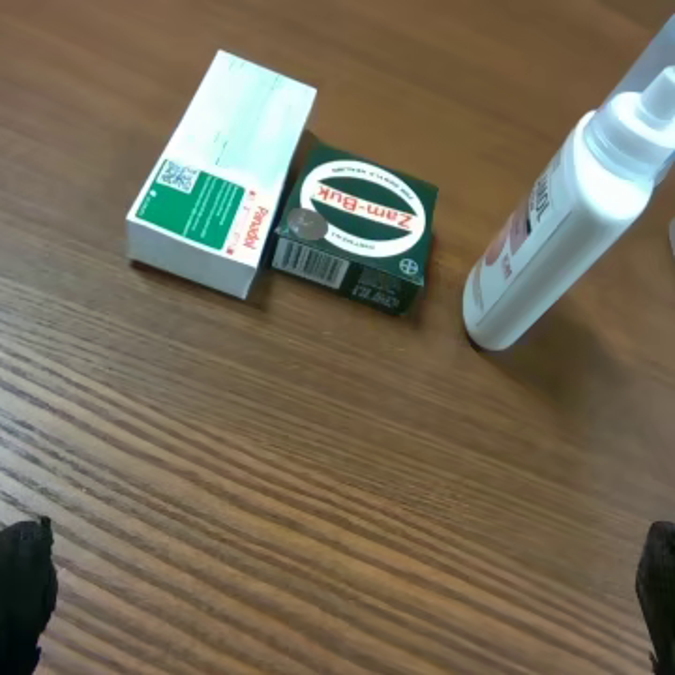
Measured across, the white-and-green box at x=205, y=207 comes to 4.9 centimeters.
From the look of it, the green Zam-Buk box at x=355, y=225 is 25.7 centimeters from the camera.
To fit around the green Zam-Buk box at x=355, y=225, the fingers should spread 6.3 centimeters.
Measured in 3D, the distance from the white spray bottle at x=593, y=190 to the white-and-green box at x=205, y=207 is 14.1 centimeters.
